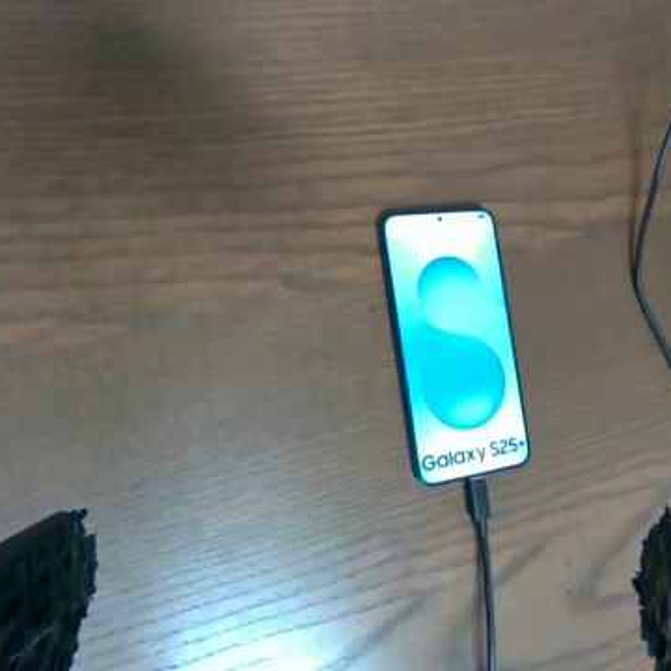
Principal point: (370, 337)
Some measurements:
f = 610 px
- What translation vector, in centimetres, points from the camera to the phone? Axes: x right, y up, z forward.
= 4.0, 5.6, 35.9
